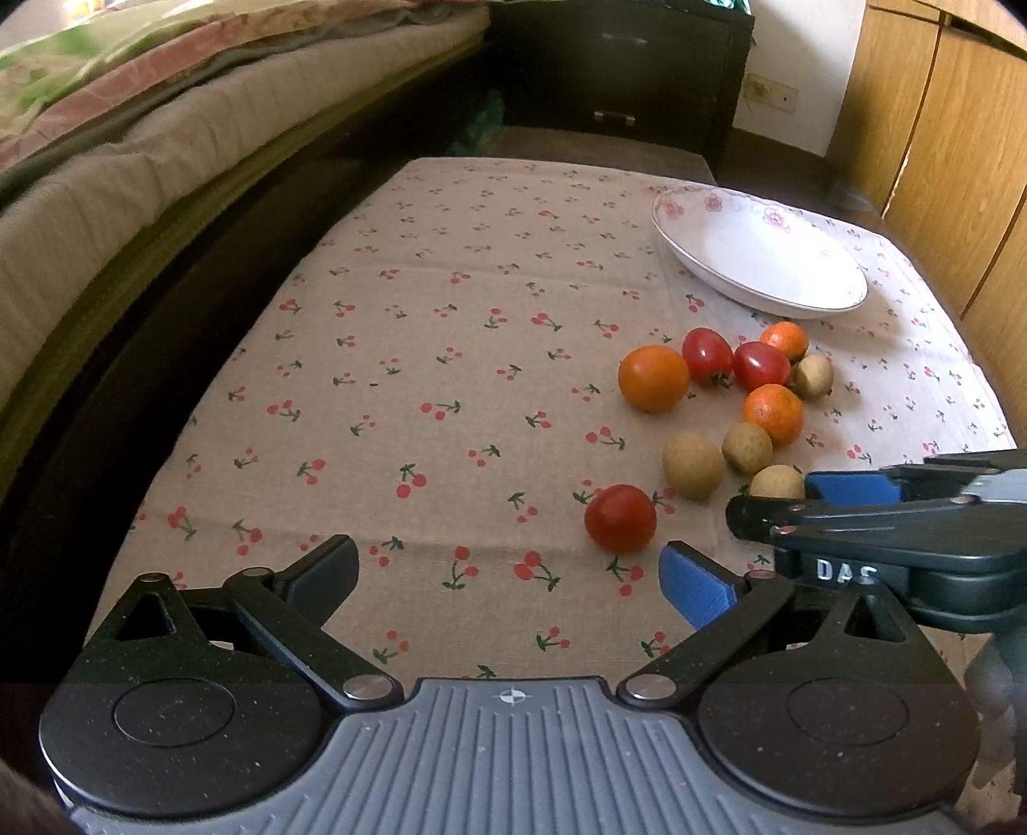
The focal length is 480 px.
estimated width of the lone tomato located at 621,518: 2.9 cm
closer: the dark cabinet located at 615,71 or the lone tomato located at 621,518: The lone tomato
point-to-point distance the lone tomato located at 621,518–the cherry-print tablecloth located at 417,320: 17.0 cm
